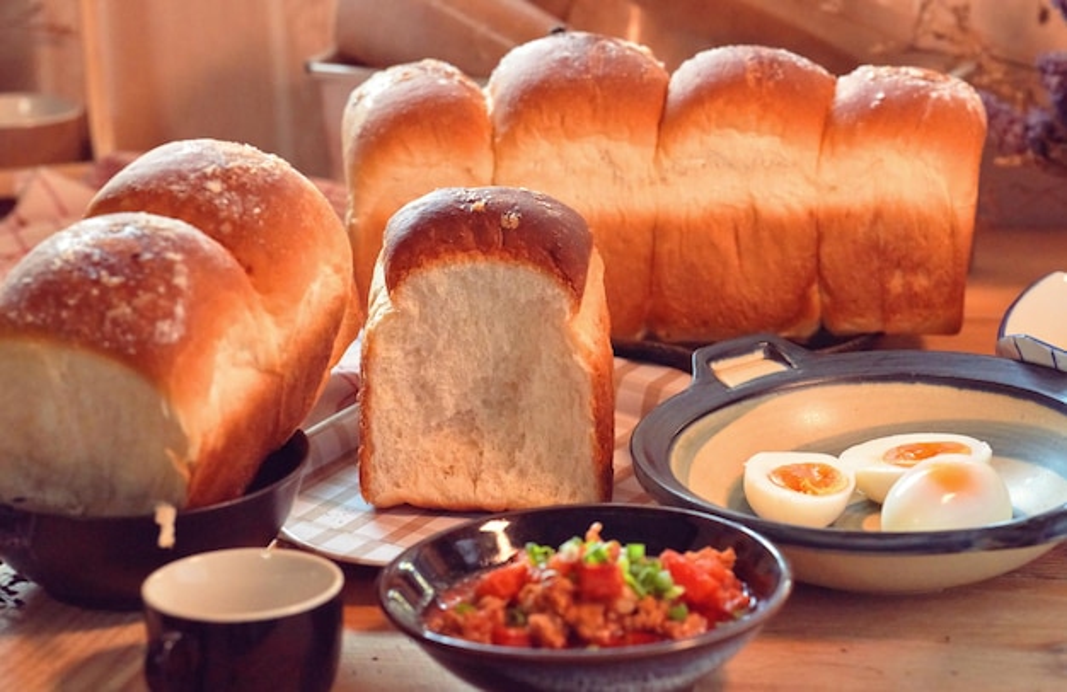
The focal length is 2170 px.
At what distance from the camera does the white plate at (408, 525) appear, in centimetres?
87.9 centimeters
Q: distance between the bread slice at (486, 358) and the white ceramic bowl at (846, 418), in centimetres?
15.6 centimeters
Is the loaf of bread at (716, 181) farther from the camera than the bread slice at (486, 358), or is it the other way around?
the loaf of bread
